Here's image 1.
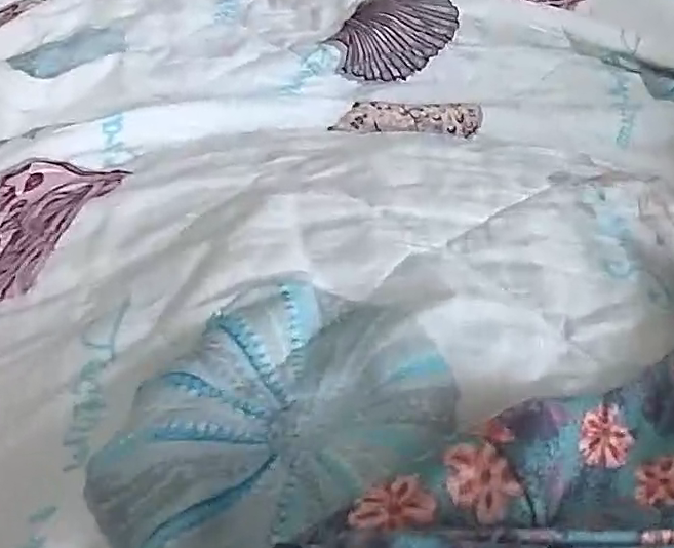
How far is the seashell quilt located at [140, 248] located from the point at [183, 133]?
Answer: Estimated: 12 centimeters.
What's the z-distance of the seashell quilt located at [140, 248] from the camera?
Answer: I'd say 25 centimeters.
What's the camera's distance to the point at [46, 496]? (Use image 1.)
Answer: I'd estimate 16 centimeters.
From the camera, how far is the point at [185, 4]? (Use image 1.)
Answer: That's 56 centimeters.
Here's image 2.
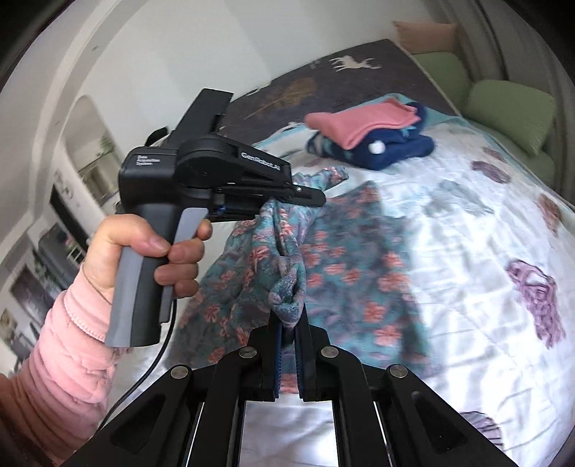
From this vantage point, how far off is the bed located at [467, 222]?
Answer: Approximately 19 centimeters.
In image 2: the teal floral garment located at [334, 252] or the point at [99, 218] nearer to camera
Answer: the teal floral garment located at [334, 252]
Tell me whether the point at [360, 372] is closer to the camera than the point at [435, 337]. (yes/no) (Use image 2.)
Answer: Yes.
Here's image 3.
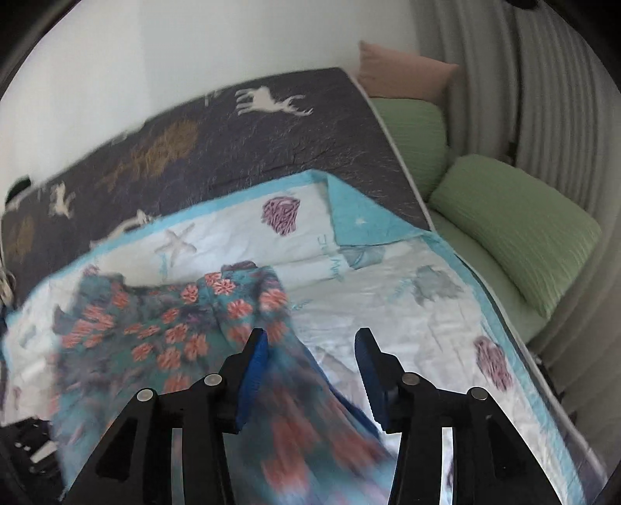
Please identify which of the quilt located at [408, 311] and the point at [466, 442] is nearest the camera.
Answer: That would be the point at [466, 442].
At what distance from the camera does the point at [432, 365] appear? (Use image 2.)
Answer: It's about 12 centimeters away.
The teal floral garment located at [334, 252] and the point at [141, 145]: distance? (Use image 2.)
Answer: 200 centimeters or so.
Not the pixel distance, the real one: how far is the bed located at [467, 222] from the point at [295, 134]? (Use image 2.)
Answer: ~83 centimeters
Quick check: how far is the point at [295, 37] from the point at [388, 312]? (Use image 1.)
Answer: ~37 centimeters
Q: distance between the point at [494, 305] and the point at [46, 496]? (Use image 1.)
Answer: About 15 centimeters, straight-line.
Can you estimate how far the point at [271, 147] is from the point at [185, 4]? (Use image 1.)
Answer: Just about 33 centimeters.
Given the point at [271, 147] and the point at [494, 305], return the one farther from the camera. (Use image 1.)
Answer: The point at [271, 147] is farther.
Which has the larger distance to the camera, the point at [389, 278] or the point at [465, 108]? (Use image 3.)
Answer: The more distant is the point at [465, 108].
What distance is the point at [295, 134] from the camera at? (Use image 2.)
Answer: I'd estimate 85 centimeters.
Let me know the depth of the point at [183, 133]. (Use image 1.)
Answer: Its depth is about 35 centimeters.
